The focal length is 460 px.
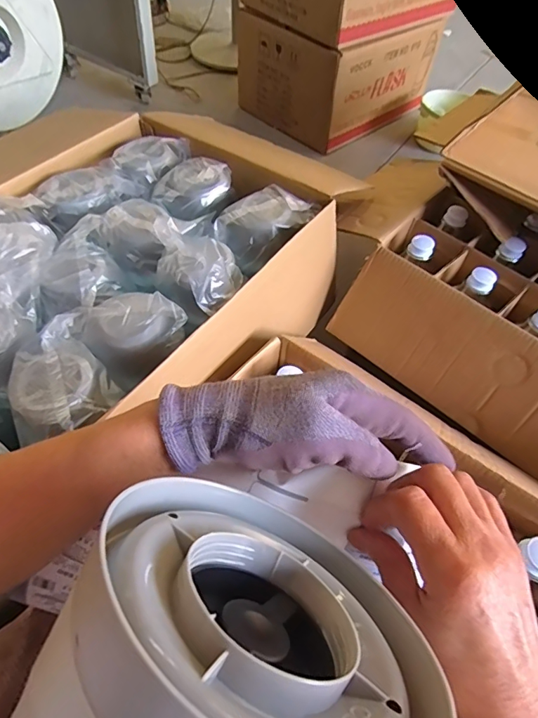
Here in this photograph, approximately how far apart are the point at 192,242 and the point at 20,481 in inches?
18.58

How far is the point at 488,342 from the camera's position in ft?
2.385

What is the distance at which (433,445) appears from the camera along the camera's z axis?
27.2 cm

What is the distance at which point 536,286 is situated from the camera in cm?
79.2

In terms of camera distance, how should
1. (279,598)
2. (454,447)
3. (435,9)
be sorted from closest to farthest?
1. (279,598)
2. (454,447)
3. (435,9)

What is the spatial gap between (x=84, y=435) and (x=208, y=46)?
6.685ft

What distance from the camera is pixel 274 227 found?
720 millimetres

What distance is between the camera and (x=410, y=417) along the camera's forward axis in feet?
0.889

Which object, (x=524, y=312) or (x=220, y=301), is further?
(x=524, y=312)

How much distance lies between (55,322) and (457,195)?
2.373ft

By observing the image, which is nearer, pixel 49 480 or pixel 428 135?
pixel 49 480

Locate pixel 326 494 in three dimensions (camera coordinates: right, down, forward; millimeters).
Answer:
(35, 81, 275)

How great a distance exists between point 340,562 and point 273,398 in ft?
0.289

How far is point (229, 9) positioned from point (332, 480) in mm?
2144

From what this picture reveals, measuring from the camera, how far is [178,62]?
69.99 inches

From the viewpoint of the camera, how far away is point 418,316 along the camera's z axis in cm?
77.6

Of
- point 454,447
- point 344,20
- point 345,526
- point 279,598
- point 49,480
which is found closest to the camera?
point 279,598

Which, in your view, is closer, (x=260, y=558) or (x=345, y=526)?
(x=260, y=558)

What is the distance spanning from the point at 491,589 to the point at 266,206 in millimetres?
650

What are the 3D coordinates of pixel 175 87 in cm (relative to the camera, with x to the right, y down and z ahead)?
(-34.2, -99.9, 168.6)

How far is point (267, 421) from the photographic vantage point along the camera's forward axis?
23.8cm

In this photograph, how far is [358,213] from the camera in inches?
34.77

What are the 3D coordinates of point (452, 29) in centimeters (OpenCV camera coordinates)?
(89.8, -161.2, 224.2)
